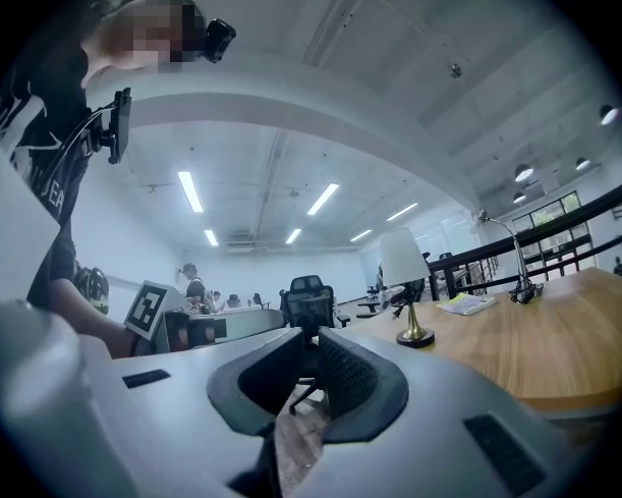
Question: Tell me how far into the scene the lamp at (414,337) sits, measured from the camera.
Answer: 0.41m.

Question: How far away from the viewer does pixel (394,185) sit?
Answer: 4.40m.

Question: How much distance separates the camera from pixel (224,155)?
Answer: 2.37m.

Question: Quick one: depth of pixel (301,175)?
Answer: 3.51m.

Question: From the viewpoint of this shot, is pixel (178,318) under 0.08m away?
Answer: No.

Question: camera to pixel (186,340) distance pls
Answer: 0.12m.

